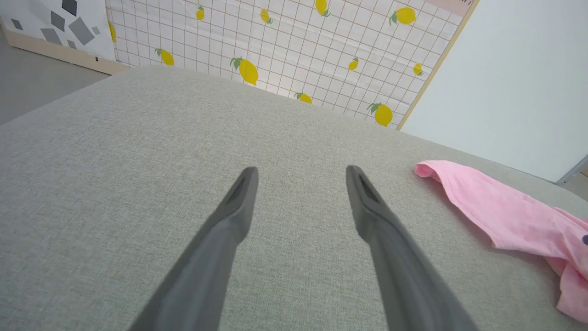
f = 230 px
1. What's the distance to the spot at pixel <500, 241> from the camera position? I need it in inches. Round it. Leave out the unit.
9
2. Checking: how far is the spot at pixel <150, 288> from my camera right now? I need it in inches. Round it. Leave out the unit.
6
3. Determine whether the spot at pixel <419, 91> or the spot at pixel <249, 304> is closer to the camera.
spot at pixel <249, 304>
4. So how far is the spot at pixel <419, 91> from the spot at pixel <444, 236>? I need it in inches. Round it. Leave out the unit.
31
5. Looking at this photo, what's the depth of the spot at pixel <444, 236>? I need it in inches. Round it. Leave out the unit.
9
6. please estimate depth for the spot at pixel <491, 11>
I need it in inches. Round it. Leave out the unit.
31
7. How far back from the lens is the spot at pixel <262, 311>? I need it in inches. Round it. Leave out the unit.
6
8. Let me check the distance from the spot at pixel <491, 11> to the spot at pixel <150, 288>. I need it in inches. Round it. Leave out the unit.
48
